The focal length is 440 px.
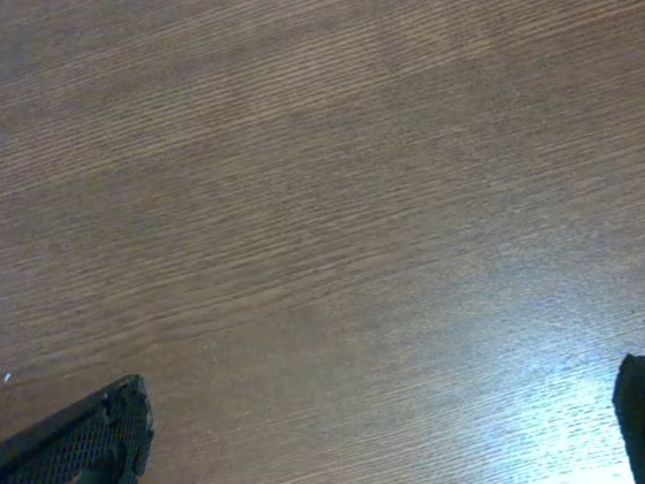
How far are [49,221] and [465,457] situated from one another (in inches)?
10.80

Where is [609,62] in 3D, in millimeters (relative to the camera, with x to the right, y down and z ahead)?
(161, -101, 230)

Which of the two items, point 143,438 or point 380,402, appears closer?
point 143,438

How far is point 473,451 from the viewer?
0.247 meters

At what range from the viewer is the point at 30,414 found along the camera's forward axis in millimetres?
265

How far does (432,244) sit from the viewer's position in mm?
243

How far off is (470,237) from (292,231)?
0.331 feet

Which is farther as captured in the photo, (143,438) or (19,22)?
(19,22)

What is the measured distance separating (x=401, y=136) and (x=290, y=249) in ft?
0.290

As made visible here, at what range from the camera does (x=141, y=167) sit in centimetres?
25.3

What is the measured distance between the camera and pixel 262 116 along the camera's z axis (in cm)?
24.6

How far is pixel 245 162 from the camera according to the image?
0.814ft

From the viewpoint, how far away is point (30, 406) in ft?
0.869

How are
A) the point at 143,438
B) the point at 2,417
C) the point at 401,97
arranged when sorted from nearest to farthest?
1. the point at 143,438
2. the point at 401,97
3. the point at 2,417

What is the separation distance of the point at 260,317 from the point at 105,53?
0.560 ft

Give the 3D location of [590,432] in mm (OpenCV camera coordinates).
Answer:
(157, 112, 241)

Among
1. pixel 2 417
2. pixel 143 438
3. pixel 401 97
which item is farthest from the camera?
pixel 2 417

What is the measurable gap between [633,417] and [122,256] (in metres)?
0.249

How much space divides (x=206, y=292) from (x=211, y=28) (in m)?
0.147

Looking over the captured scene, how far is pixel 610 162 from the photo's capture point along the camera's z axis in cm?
23.3

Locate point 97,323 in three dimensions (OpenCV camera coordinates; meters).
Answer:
(-0.127, 0.046, 0.259)

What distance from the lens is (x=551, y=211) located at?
237 millimetres
